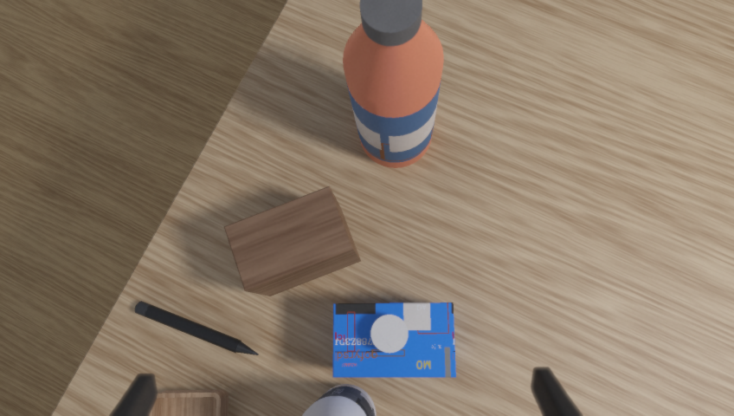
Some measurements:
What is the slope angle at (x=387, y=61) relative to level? 66°
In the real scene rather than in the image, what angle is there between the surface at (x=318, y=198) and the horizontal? 0°
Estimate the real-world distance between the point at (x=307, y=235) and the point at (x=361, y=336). 7.3 centimetres
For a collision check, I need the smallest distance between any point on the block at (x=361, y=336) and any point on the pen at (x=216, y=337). 6.2 centimetres
